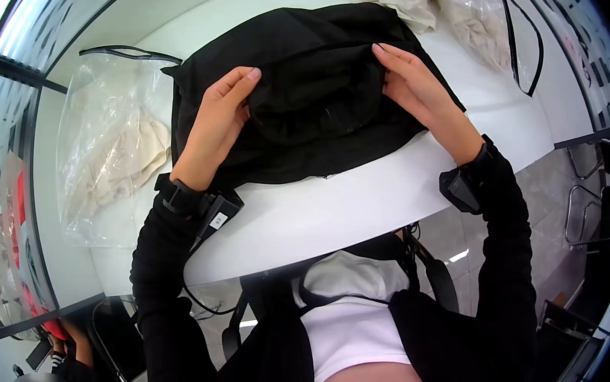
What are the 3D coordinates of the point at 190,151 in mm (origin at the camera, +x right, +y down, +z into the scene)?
(-117, -41, 213)

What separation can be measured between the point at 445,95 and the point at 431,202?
0.14 meters

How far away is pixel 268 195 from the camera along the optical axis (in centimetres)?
29.0

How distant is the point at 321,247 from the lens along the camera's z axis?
29.2 centimetres

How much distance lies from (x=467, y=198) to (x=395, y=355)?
198 mm

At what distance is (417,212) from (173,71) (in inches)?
15.70

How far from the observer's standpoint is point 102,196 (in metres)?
0.28

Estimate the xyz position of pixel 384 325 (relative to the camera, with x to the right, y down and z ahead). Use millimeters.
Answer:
(95, 158, 228)

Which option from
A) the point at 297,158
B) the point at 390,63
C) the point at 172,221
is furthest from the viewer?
the point at 297,158

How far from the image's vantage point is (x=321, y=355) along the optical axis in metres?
0.20

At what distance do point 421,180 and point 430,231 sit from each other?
904 mm

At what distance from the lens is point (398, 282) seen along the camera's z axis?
384mm

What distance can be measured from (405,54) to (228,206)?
26.8cm

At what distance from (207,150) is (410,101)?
0.24m

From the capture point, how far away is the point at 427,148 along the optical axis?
0.912ft

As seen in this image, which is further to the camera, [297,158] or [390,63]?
[297,158]

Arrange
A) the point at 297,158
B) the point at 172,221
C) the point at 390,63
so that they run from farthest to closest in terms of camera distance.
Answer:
the point at 297,158 > the point at 172,221 > the point at 390,63

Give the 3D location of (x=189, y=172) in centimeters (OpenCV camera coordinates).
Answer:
(-11.9, -1.9, 21.8)

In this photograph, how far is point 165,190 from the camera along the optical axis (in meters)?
0.22

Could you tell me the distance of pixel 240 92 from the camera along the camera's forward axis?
214 mm

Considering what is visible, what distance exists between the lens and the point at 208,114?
213mm
